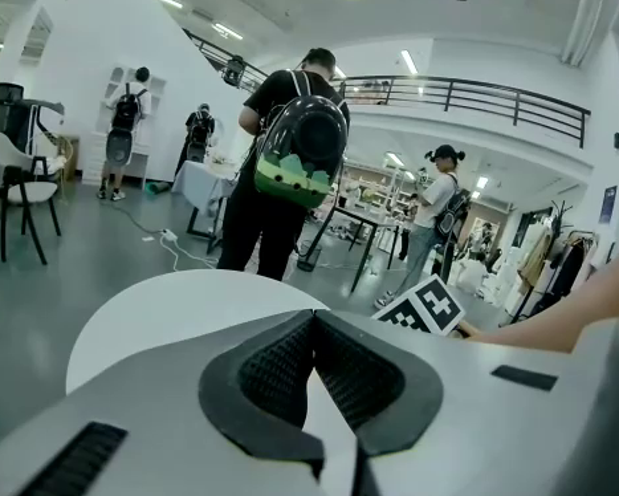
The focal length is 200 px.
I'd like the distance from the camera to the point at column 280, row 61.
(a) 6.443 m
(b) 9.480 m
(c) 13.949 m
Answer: (a)
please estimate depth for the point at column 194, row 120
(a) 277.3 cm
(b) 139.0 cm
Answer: (a)
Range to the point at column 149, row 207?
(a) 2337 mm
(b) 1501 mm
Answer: (a)
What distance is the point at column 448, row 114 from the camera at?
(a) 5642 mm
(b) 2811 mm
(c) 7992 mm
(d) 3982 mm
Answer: (b)
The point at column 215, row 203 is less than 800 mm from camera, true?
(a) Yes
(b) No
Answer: (b)
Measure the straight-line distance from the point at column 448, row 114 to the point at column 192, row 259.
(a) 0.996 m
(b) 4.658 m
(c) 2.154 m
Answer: (b)
